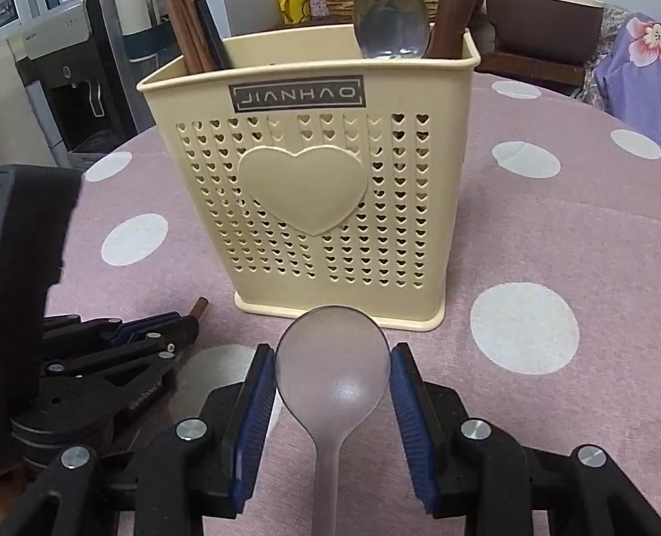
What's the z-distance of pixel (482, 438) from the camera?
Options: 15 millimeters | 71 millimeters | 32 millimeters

71 millimeters

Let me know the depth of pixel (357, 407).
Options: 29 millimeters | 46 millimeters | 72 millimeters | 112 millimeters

112 millimeters

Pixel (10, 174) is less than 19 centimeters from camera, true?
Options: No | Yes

Yes

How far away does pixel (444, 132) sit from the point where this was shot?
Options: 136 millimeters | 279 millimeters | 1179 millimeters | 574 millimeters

136 millimeters

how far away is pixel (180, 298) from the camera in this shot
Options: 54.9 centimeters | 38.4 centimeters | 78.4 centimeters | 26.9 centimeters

26.9 centimeters

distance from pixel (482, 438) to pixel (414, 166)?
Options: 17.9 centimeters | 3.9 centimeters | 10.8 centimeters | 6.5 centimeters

10.8 centimeters

